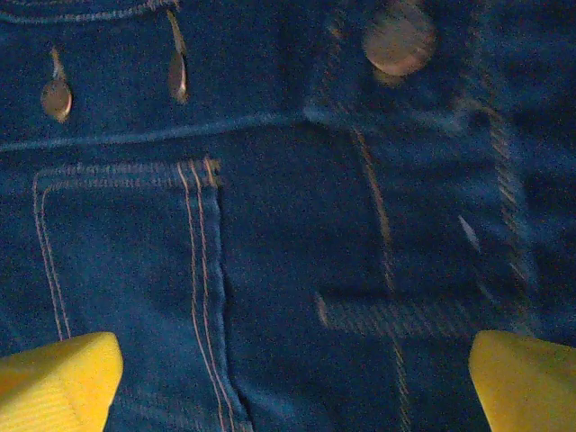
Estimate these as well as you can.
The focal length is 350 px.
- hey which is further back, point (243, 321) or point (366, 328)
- Point (243, 321).
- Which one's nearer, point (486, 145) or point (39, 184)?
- Point (486, 145).
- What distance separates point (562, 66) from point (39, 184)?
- Approximately 22.3 cm.
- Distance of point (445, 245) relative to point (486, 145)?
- Approximately 3.0 cm.
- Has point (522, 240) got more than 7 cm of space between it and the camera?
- Yes.
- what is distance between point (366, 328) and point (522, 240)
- Approximately 5.5 cm.
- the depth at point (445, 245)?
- Approximately 10.5 cm.
